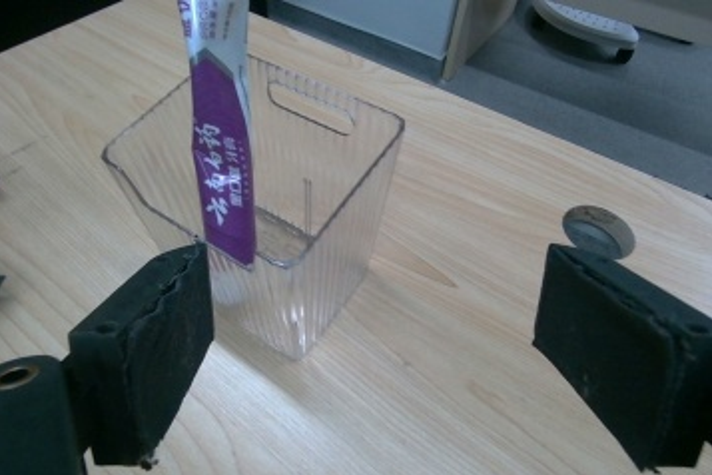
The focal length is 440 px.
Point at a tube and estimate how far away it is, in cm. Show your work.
Position in the image: (220, 150)
Opposite edges: (192, 135), (248, 133)
Apparent span = sqrt((248 - 192)^2 + (135 - 133)^2) = 56 px
True span: about 2.7 cm
Depth = focal length * true span / apparent span = 440 * 2.7 / 56 = 21.2 cm
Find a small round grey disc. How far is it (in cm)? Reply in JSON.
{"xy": [601, 234], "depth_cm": 31.4}
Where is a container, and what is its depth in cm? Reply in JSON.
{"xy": [316, 248], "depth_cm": 16.8}
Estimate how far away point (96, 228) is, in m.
0.300
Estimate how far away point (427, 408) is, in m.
0.233
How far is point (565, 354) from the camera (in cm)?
8.7
